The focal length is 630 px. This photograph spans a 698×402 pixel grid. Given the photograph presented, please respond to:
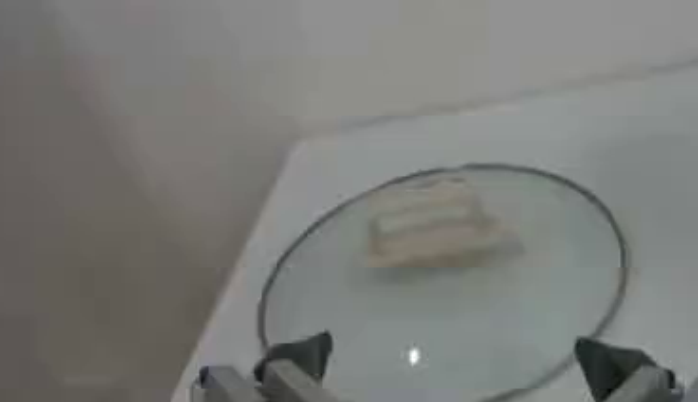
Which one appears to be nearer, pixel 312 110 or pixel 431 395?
pixel 431 395

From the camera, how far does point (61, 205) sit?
0.929 metres

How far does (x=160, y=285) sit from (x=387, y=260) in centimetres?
60.2

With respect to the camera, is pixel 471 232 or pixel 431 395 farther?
pixel 471 232

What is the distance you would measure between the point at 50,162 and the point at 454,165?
1.876ft

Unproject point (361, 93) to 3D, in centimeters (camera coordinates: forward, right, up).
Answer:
(73.2, 1.7, 12.5)

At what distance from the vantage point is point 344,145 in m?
0.725

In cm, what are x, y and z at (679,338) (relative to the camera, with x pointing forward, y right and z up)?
(36.1, 20.2, -8.4)

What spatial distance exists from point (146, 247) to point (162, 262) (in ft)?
0.102

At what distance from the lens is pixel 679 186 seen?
0.474 m

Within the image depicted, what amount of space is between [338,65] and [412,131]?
11.5 centimetres

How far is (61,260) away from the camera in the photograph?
99.4cm

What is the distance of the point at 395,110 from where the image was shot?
2.411 ft

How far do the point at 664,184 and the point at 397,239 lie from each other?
8.84 inches

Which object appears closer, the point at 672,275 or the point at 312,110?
the point at 672,275

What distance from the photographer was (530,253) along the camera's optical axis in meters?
0.466

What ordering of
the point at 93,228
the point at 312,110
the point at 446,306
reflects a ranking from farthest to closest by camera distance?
the point at 93,228
the point at 312,110
the point at 446,306

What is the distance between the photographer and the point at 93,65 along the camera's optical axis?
789mm

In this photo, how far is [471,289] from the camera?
1.491 ft

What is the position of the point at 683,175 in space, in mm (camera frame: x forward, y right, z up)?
(484, 275, 21)

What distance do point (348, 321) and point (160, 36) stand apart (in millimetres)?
450

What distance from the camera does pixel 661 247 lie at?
1.401ft

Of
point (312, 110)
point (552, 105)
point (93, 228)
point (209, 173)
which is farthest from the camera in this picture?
point (93, 228)
